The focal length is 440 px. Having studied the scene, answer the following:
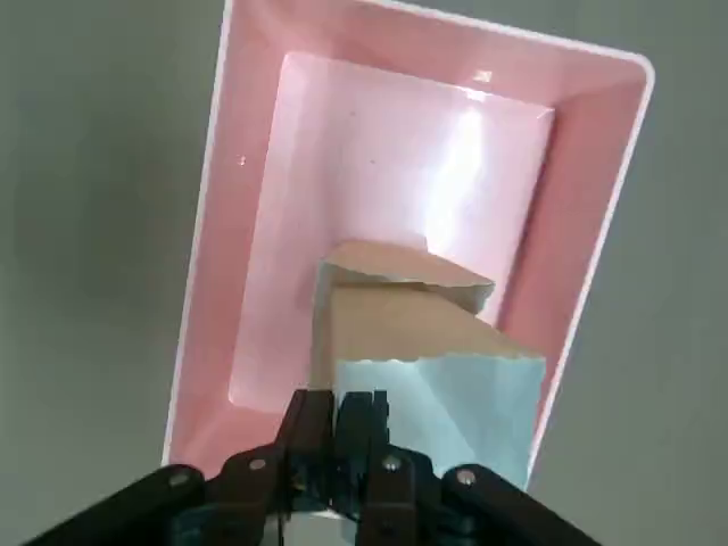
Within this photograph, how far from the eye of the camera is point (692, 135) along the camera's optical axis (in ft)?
1.110

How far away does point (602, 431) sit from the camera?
1.266 ft

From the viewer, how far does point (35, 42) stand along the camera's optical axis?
33.9 cm

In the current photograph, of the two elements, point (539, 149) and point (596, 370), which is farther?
point (596, 370)

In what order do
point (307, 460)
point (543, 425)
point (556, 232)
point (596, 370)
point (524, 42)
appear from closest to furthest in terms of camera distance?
point (307, 460) → point (524, 42) → point (543, 425) → point (556, 232) → point (596, 370)

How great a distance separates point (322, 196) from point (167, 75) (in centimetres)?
15.2

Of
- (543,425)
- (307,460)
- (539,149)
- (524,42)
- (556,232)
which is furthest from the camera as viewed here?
(539,149)

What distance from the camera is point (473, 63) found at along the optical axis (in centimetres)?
28.8

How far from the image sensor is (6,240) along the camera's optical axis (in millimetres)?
369

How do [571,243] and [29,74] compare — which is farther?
[29,74]

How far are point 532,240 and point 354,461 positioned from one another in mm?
279

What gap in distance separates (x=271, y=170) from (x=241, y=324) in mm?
132

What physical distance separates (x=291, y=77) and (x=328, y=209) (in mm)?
105

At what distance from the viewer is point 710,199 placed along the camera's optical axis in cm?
34.7

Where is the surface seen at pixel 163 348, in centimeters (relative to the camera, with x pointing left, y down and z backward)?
(17.9, 6.2, -38.3)

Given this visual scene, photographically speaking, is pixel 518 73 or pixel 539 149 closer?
pixel 518 73

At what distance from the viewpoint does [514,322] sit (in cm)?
34.6

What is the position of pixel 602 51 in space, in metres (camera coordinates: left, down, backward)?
(-0.129, -0.124, -0.239)

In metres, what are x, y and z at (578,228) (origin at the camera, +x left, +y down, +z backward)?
(-0.135, -0.032, -0.281)

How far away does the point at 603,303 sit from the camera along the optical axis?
1.197 feet

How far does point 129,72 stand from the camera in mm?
341

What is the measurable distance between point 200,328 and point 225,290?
39mm

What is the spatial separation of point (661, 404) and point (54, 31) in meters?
0.583
